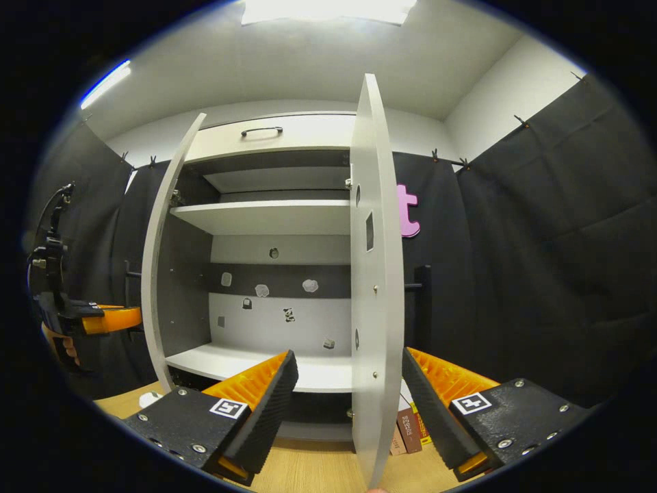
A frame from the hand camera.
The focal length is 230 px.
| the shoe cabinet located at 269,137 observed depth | 20 inches. |
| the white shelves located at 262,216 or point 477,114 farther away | Point 477,114. |
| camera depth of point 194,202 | 22 inches. |
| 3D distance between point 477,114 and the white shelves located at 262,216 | 77 inches. |
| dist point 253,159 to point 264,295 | 18 inches. |
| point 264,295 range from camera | 25 inches. |
